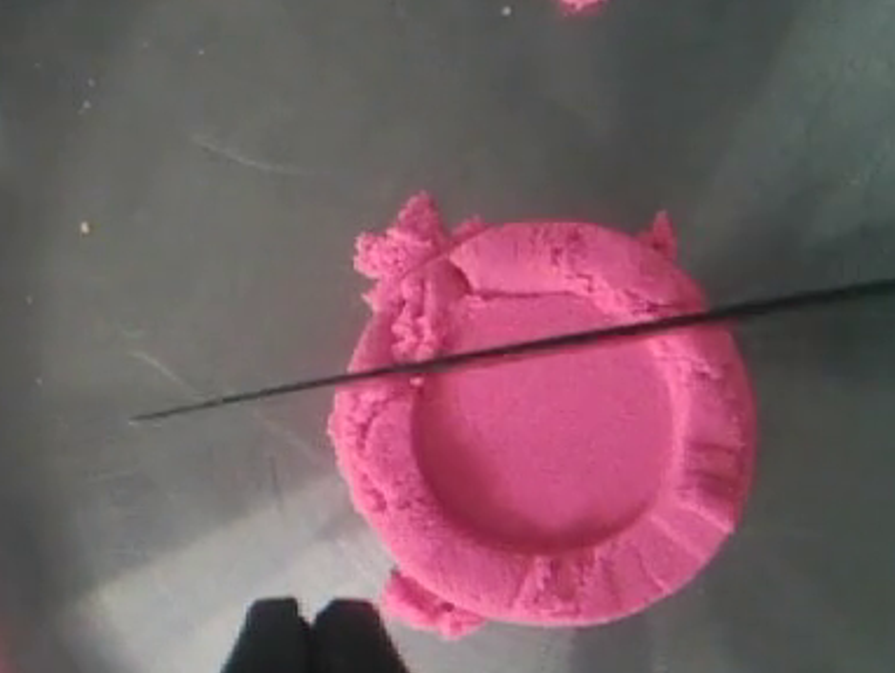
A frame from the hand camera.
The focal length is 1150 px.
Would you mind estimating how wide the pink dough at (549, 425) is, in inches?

2.5 inches.

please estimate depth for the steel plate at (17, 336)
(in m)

0.211 meters.

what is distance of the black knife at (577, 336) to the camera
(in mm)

176 millimeters.

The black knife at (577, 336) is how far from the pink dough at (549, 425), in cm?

1.4 centimeters.

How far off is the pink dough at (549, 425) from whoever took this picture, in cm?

17.6 centimeters.

